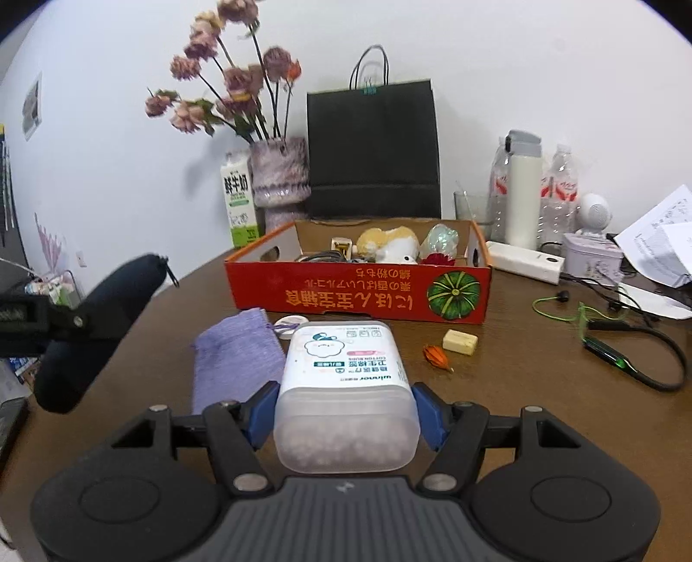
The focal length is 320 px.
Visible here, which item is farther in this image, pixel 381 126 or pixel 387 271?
pixel 381 126

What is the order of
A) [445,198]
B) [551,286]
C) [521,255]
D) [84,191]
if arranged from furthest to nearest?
[84,191] > [445,198] > [521,255] > [551,286]

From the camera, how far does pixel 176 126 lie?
501 mm

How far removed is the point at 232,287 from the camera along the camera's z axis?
407 mm

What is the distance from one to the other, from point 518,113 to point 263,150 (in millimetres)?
541

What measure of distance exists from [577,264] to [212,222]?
910 millimetres

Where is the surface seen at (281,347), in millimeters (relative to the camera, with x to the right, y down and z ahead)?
(-71, 39, 341)

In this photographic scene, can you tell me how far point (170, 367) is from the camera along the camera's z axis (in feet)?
1.066

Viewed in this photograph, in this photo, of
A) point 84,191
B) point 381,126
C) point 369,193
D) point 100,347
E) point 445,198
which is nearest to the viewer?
point 100,347

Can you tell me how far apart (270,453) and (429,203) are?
0.509 metres

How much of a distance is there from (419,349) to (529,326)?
0.142 metres

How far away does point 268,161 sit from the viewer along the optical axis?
0.600 m

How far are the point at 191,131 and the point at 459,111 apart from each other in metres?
0.552

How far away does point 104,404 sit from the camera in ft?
0.879

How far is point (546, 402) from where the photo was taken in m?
0.231

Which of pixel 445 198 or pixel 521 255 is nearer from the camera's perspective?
pixel 521 255

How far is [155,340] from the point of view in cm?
38.2

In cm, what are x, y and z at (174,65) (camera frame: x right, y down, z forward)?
(-36.4, -51.6, 45.2)

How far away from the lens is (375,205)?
59.7cm

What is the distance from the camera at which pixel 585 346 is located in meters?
0.281

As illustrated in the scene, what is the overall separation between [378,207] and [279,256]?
215mm

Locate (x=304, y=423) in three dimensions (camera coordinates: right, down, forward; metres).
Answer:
(-0.015, 0.039, 0.109)

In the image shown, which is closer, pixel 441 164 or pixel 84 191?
pixel 441 164
